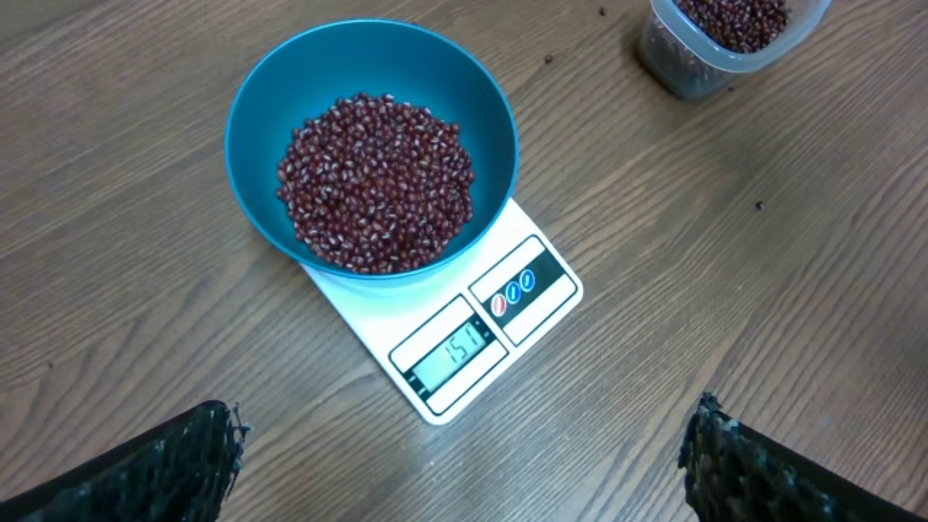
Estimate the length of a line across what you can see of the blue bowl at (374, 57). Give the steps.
Actual size: about 16.6 cm
Opposite edges: (225, 149), (518, 149)
Apparent size = 518 - 225 = 293 px
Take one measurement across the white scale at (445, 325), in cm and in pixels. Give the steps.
Actual size: about 15.1 cm
Opposite edges: (368, 350), (531, 221)
Apparent size = sqrt((531 - 368)^2 + (350 - 221)^2) = 208 px
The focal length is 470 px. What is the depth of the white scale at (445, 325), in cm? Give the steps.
Distance from the camera = focal length * actual size / apparent size = 470 * 15.1 / 208 = 34.1 cm
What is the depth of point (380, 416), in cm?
32.5
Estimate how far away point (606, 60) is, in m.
0.44
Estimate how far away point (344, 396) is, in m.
0.33
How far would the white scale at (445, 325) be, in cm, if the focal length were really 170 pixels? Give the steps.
Distance from the camera = focal length * actual size / apparent size = 170 * 15.1 / 208 = 12.3 cm
